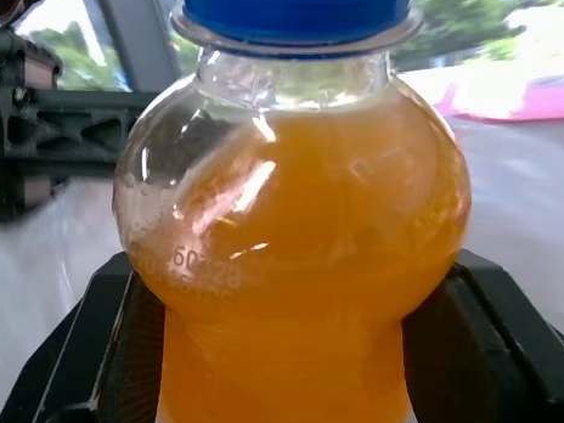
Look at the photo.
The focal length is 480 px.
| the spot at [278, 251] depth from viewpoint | 0.065 m |
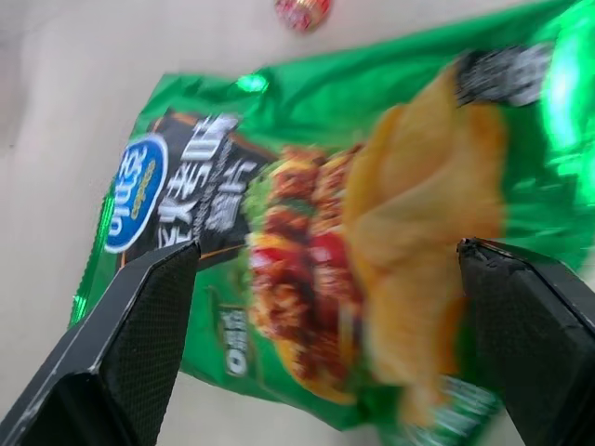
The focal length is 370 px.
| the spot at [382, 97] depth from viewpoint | 0.122 m |
